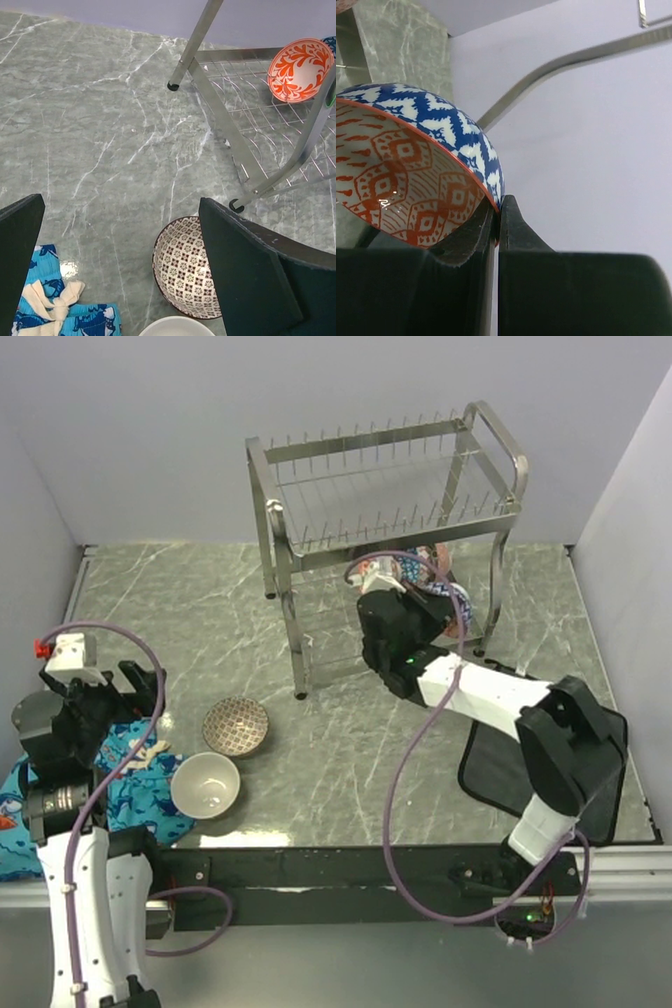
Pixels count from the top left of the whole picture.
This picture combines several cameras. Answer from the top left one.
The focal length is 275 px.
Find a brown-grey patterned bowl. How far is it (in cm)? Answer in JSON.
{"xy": [188, 269], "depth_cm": 36.5}
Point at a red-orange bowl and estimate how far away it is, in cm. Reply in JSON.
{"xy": [299, 68], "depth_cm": 54.0}
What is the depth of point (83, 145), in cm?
43.3
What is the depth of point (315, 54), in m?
0.507
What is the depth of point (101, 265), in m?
0.353
